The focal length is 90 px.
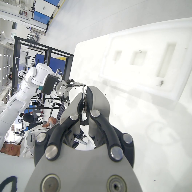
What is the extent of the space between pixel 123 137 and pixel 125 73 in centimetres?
30.6

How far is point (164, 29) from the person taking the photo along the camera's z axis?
0.803 ft

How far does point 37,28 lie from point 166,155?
243.03 inches

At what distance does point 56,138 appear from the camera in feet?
0.203

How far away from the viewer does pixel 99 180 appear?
4.6 centimetres

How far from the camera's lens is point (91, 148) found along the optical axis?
87.1cm

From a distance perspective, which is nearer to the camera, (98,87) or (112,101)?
(112,101)

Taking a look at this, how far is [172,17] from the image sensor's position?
2.272 feet

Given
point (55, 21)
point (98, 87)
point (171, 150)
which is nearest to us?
point (171, 150)

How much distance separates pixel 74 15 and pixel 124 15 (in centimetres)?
178.6

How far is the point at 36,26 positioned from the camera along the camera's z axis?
3.796 m

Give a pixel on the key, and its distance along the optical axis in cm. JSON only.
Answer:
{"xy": [84, 103], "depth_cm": 11.5}

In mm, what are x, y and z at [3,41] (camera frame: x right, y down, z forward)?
(-5005, -2970, 3753)

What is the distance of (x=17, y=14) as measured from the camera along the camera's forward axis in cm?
321.0

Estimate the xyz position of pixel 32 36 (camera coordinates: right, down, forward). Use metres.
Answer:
(-3.554, -3.370, 4.273)

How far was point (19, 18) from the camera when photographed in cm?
330.0

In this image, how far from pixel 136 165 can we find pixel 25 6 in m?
6.225

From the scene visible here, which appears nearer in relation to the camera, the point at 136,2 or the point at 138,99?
the point at 138,99
